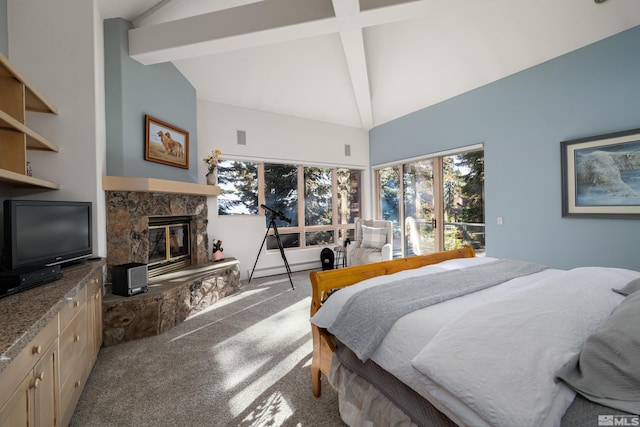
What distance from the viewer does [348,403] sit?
146cm

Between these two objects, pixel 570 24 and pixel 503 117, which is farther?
pixel 503 117

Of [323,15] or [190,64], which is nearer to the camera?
[323,15]

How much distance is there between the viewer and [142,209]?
302 cm

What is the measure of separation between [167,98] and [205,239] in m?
1.92

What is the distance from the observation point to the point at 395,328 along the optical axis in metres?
1.25

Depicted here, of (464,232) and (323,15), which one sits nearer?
(323,15)

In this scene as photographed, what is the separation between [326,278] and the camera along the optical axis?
176 cm

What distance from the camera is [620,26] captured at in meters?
2.69

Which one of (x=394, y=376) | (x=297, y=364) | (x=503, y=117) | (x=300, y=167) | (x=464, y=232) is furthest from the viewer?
(x=300, y=167)

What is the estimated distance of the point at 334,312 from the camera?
1572 millimetres

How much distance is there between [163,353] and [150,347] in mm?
192

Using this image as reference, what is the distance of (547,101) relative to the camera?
10.6 feet

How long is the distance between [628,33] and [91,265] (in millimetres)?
5243

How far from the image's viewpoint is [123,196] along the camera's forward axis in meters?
2.86

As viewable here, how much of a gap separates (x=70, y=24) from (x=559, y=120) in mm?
5048

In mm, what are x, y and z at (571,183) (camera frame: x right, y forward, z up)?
(2787, 3076, 332)

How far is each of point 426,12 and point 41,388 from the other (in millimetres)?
3665

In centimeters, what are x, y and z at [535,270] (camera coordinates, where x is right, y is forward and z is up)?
(159, 205, -42)

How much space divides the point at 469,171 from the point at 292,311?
130 inches

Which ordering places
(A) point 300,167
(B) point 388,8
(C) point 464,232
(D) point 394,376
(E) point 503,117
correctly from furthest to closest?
1. (A) point 300,167
2. (C) point 464,232
3. (E) point 503,117
4. (B) point 388,8
5. (D) point 394,376

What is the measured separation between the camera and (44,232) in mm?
1893

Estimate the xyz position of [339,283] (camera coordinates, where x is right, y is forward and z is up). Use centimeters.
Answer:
(13, 183, -46)
